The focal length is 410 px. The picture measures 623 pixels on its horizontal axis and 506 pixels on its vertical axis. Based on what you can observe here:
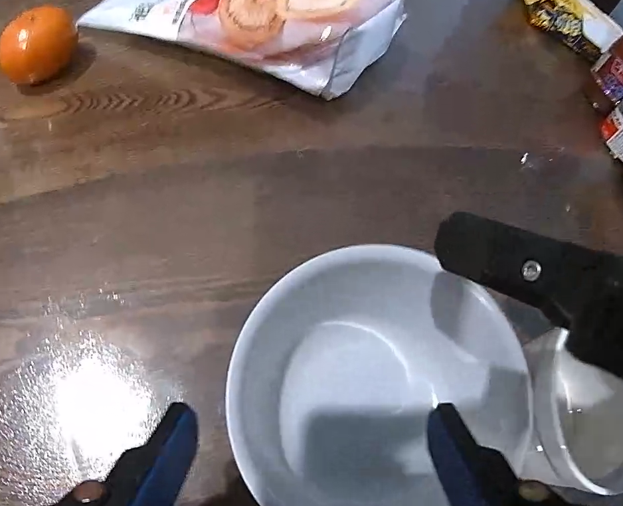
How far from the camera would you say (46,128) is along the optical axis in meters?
0.206

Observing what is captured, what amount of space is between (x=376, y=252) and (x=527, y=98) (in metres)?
0.270

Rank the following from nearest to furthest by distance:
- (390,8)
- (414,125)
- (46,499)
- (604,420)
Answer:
(46,499), (604,420), (390,8), (414,125)

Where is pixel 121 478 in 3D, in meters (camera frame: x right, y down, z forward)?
(-0.043, 0.048, 0.073)

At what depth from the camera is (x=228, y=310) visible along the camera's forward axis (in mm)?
178

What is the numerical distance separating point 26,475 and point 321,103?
260 mm

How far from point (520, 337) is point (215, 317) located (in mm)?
160

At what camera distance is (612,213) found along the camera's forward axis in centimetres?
26.9

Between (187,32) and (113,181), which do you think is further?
(187,32)

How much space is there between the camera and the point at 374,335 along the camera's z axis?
0.177 m

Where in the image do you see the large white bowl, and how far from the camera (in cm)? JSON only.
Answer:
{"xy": [370, 397], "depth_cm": 16.8}

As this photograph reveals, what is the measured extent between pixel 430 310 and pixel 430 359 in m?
0.026

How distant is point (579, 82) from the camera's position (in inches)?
14.24

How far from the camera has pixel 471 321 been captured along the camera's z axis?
154 mm

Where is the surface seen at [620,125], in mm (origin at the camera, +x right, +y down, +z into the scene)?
(281, -129, 283)

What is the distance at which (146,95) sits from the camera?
0.748 feet

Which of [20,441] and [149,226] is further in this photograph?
[149,226]

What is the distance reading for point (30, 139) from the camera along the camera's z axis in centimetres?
20.1
